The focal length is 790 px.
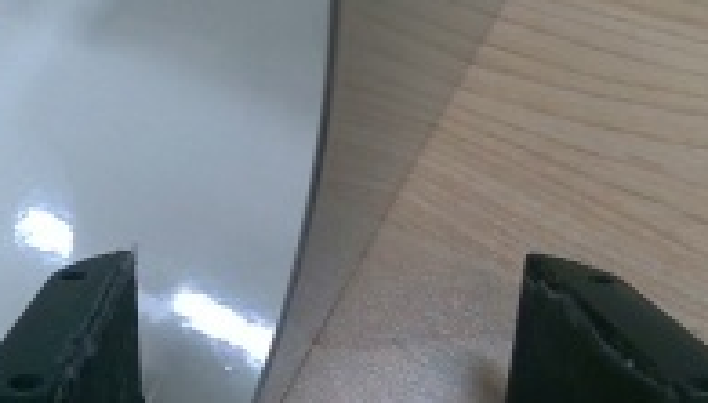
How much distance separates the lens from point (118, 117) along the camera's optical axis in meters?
0.13

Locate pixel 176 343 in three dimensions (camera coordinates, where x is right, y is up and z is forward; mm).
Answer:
(-26, -20, 110)

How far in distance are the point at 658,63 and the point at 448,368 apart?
0.241 ft

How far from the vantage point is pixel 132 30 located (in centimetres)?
14.6

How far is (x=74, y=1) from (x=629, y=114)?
102 mm

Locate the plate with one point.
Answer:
[314,219]

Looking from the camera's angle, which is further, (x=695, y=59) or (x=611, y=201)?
(x=695, y=59)

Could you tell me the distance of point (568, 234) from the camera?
0.13 meters

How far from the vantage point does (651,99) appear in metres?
0.14

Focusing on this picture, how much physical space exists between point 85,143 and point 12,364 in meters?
0.07

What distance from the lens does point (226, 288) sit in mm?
116

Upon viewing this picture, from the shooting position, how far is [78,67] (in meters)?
0.14

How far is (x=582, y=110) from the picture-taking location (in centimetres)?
14.3

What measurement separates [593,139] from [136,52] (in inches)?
3.18

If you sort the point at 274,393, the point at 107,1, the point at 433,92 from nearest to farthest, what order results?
the point at 274,393, the point at 433,92, the point at 107,1

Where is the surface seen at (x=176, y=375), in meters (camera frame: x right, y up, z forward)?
(-0.025, -0.024, 0.107)

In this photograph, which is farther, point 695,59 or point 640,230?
point 695,59

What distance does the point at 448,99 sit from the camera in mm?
140
